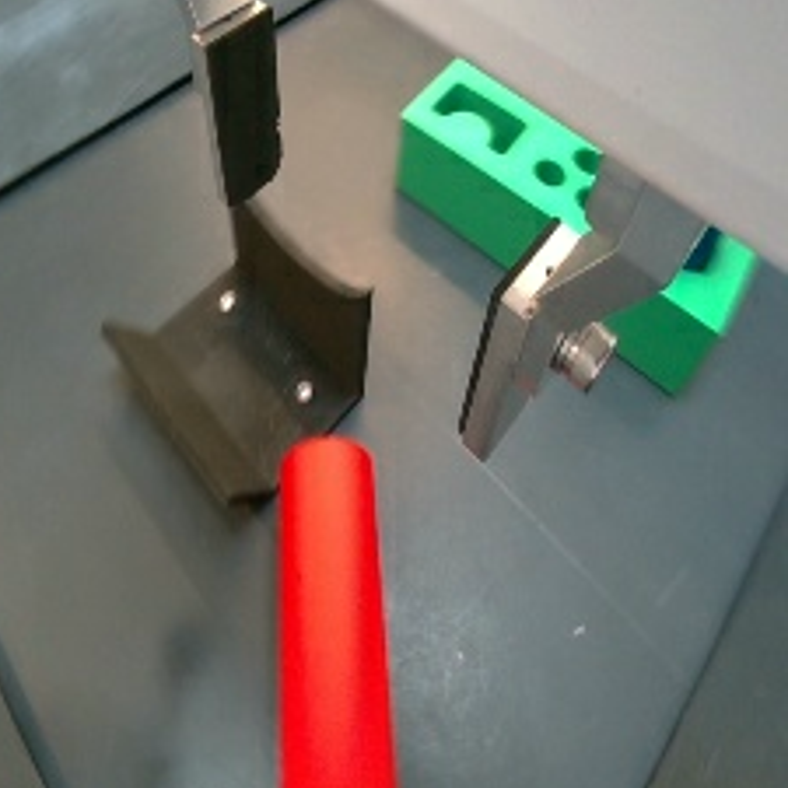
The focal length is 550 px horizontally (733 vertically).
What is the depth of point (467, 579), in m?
0.30
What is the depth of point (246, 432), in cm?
32.6
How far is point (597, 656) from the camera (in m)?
0.28
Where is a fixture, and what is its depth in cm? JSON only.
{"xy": [250, 355], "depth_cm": 35.0}
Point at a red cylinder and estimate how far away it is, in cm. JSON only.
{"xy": [334, 649], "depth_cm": 23.3}
